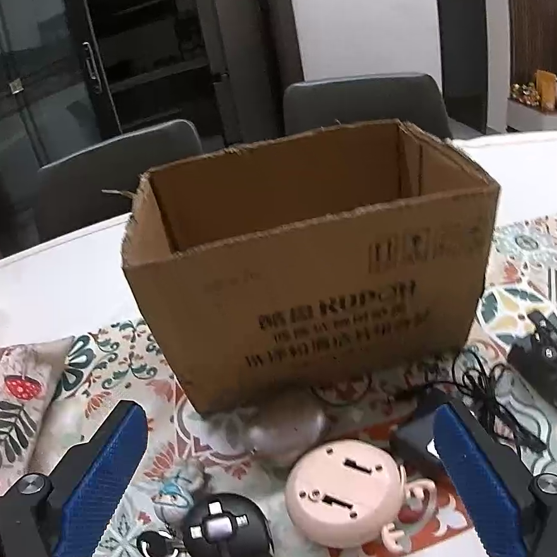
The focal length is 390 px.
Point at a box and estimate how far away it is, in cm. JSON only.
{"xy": [314, 275], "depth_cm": 21.6}
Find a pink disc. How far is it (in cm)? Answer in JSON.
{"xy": [345, 496], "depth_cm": 19.5}
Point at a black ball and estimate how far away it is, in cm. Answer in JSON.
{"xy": [224, 532], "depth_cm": 19.4}
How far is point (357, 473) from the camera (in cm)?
20.5
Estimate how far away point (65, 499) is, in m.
0.065
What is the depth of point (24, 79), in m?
1.054
